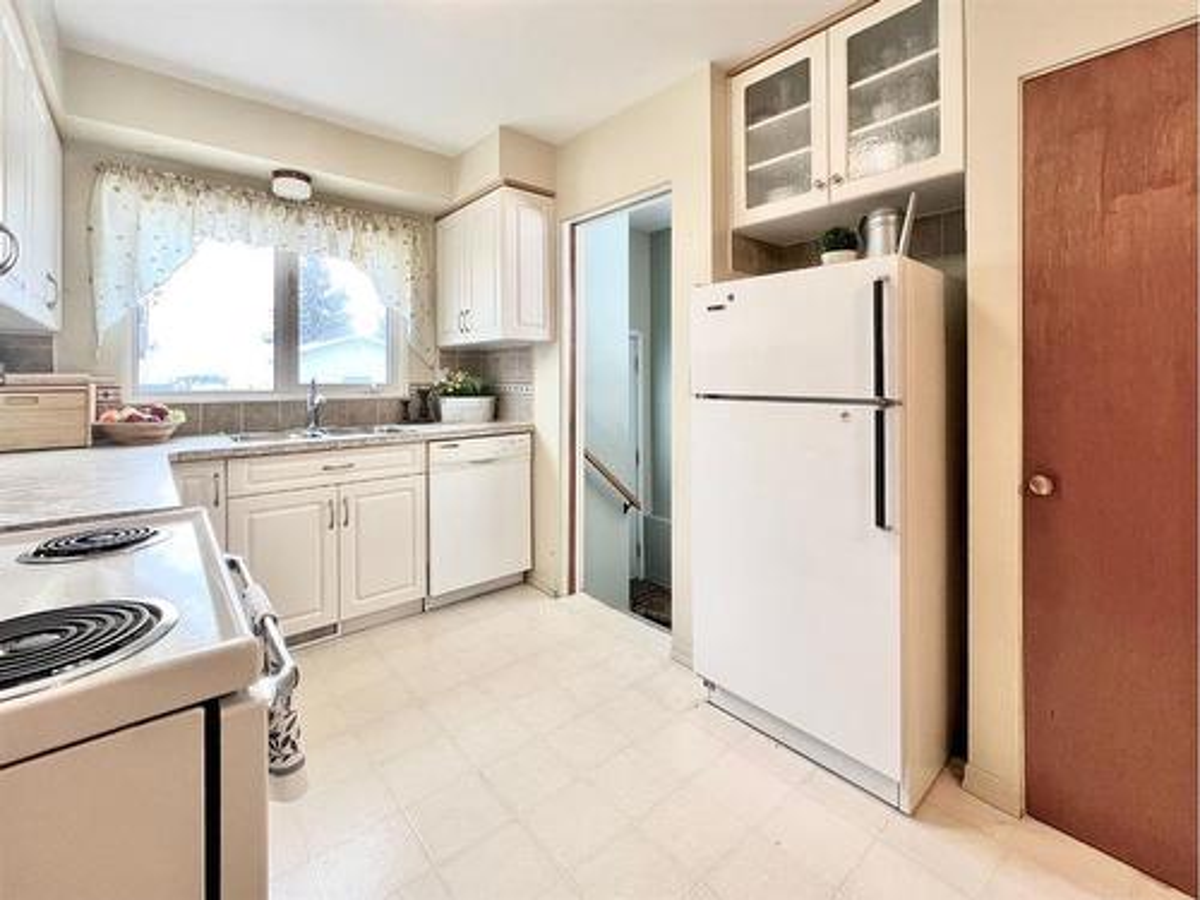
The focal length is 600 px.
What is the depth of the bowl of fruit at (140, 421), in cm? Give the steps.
Edge pixels: (94, 427), (185, 420)
True span ≈ 37.7 cm
Span in the image = √((185 - 94)² + (427 - 420)²) = 91 px
Distance from the camera = focal length × true span / span in the image = 600 × 37.7 / 91 = 248.6 cm
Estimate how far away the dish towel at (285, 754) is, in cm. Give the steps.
Edge pixels: (284, 695), (289, 802)
True span ≈ 14.7 cm
Span in the image = √((289 - 284)² + (802 - 695)²) = 107 px
Distance from the camera = focal length × true span / span in the image = 600 × 14.7 / 107 = 82.4 cm
